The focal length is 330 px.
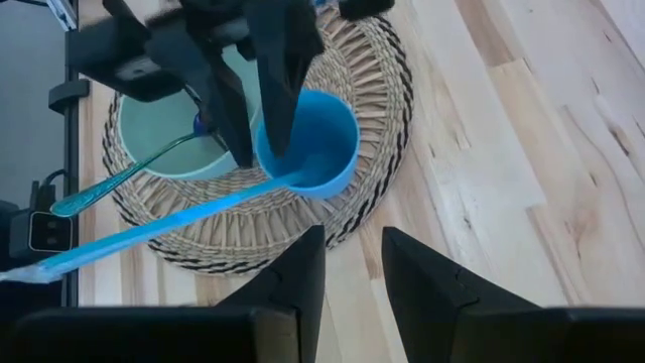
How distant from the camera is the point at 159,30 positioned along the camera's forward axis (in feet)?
0.552

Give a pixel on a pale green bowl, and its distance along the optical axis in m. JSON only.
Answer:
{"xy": [161, 141], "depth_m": 0.326}

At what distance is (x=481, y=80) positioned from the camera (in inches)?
13.01

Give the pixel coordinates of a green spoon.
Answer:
[120, 182]

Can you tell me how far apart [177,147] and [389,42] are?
9.87 inches

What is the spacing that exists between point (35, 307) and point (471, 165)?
48.5 centimetres

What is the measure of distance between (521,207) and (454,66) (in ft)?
0.518

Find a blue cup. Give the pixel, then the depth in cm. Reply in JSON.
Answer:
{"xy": [313, 141], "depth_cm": 30.3}

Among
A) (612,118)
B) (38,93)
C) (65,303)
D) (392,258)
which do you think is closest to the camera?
(392,258)

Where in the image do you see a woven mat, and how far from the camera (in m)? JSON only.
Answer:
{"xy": [373, 61], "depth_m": 0.358}

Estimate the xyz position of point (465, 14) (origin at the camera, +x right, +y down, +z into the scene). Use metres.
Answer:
(0.154, -0.185, 0.354)

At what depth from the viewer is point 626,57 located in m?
0.309

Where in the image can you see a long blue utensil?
(172, 222)

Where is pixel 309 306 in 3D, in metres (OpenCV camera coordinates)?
(-0.003, 0.026, 0.070)

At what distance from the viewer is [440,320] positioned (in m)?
0.065

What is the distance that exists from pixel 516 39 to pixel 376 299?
298 mm

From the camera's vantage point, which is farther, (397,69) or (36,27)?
(36,27)

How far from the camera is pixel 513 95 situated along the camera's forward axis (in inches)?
12.59

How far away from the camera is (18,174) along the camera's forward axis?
0.413 metres

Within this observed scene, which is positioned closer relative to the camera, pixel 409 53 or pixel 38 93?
pixel 409 53

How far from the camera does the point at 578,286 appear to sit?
0.876 ft

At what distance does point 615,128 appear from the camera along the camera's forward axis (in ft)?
0.964
